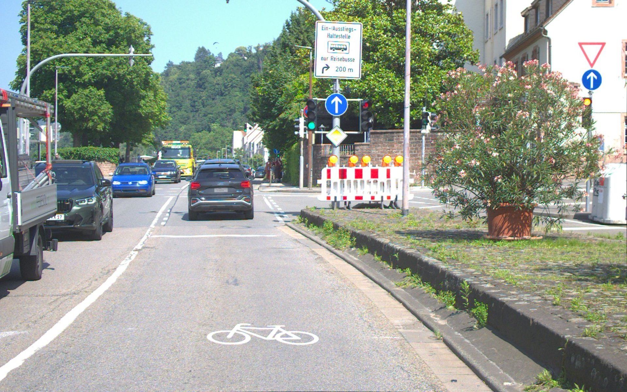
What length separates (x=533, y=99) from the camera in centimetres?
1712

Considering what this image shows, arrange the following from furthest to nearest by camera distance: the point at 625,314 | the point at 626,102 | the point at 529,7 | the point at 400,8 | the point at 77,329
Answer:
the point at 529,7 → the point at 400,8 → the point at 626,102 → the point at 77,329 → the point at 625,314

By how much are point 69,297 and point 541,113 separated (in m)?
7.11

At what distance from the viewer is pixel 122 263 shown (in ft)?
56.6

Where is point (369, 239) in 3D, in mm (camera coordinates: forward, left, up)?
(18995, -982, -807)

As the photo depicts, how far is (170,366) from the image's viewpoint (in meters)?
8.52

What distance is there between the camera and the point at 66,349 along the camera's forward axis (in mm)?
9275

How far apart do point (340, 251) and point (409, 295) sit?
6820mm

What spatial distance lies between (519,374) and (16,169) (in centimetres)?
772

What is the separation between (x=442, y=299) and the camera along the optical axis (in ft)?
39.0

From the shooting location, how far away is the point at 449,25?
169 ft

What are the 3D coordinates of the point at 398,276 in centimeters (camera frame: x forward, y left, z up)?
(1478, -115, -111)

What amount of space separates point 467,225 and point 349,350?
11.1 meters

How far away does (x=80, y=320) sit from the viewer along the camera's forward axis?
1109cm

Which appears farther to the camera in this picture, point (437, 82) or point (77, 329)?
point (437, 82)

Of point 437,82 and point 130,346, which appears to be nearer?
point 130,346

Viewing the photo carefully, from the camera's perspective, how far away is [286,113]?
69521mm

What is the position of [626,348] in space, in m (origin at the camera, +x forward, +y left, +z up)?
(6.94, -1.95, -0.96)

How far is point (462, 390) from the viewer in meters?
7.70

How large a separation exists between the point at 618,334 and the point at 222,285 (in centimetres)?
763

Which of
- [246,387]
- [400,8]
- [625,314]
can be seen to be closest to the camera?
[246,387]

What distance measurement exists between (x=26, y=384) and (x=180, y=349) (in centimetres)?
181

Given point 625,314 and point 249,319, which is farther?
point 249,319
